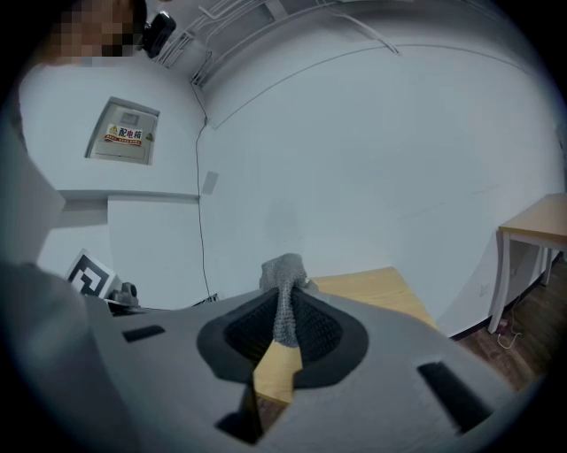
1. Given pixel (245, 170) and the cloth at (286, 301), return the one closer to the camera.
Of the cloth at (286, 301) and pixel (245, 170), the one nearer the lens is the cloth at (286, 301).
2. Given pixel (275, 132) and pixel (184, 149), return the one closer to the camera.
Of pixel (184, 149) and pixel (275, 132), the one nearer the lens is pixel (275, 132).
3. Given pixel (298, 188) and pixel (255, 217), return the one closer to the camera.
Of pixel (255, 217) and pixel (298, 188), the one nearer the lens is pixel (298, 188).
